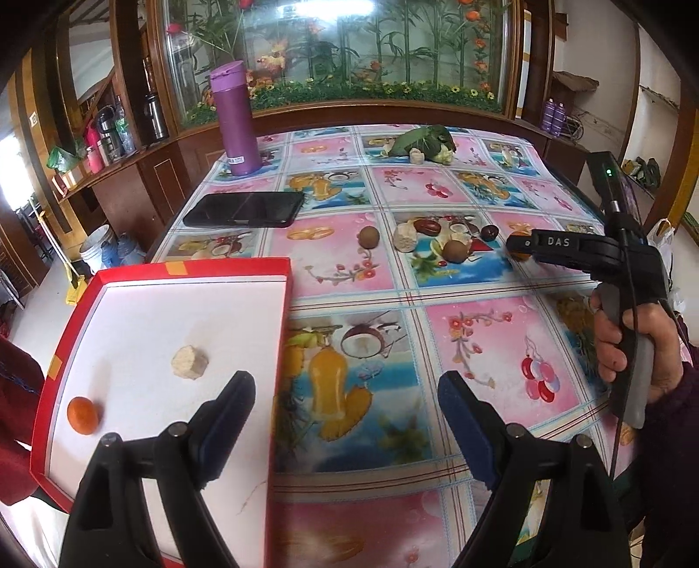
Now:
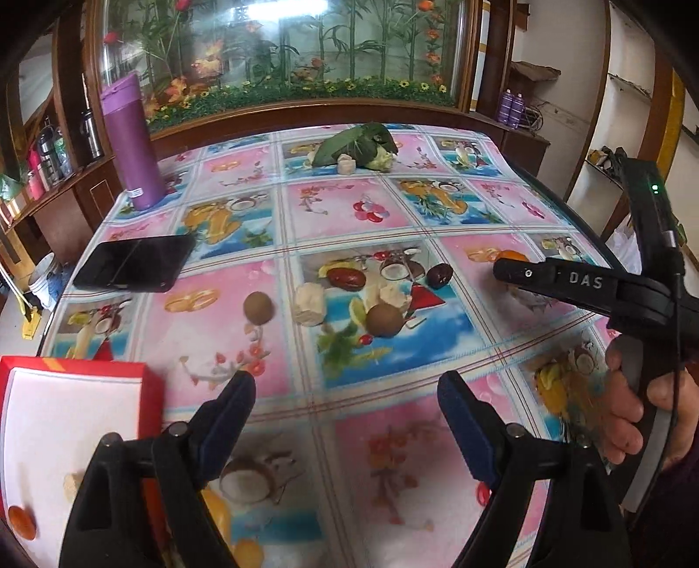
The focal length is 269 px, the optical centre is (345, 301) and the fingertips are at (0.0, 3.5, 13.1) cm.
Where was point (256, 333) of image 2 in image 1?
[366, 253]
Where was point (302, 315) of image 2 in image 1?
[402, 241]
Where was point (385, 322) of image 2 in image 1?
[457, 251]
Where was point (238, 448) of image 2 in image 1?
[358, 320]
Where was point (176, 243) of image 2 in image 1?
[290, 196]
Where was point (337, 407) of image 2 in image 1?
[426, 298]
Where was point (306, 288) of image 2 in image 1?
[404, 226]
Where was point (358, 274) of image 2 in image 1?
[436, 224]
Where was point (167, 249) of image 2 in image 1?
[283, 200]
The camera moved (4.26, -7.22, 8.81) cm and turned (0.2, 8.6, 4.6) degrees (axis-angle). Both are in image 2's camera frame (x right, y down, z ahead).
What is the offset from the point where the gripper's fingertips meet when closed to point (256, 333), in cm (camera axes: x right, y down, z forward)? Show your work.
Same point in image 1: (366, 253)
Lens distortion: small
Corrected for the turn = (366, 253) rotated by (-0.2, -8.6, -4.6) degrees = (322, 254)
Disparity in y = 254 − 333 = -79 px
Pixels from centre = 254 − 301 = -47 px
Depth = (focal length × move down − pixels from centre × move ahead) / disparity = (269 × (-7.22) − (-47) × 8.81) / (-79) = (-1942.18 − (-414.07)) / (-79) = -1528.11 / (-79) = 19.3 cm
Right of the camera ≈ -6.7 cm
Down from the camera ≈ 2.4 cm
Offset = (right, down, depth) − fingertips = (-6.7, 2.4, 19.3) − (0.0, 3.5, 13.1) = (-6.7, -1.1, 6.2) cm
If I closed now, would that point be between the fingertips? no
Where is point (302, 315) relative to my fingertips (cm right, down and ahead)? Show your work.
Same point in image 1: (402, 241)
Lens distortion: small
Corrected for the turn = (402, 241) rotated by (-0.2, -8.6, -4.6) degrees = (356, 240)
Disparity in y = 240 − 315 = -75 px
Pixels from centre = 240 − 301 = -61 px
Depth = (focal length × move down − pixels from centre × move ahead) / disparity = (269 × (-7.22) − (-61) × 8.81) / (-75) = (-1942.18 − (-537.41)) / (-75) = -1404.77 / (-75) = 18.7 cm
Right of the camera = (x − centre x) × depth / focal length = (302 − 345) × 18.7 / 269 = -3.0 cm
Down from the camera = (y − centre y) × depth / focal length = (315 − 301) × 18.7 / 269 = 1.0 cm
Offset = (right, down, depth) − fingertips = (-3.0, 1.0, 18.7) − (0.0, 3.5, 13.1) = (-3.0, -2.5, 5.6) cm
If I closed now, would that point be between the fingertips? no
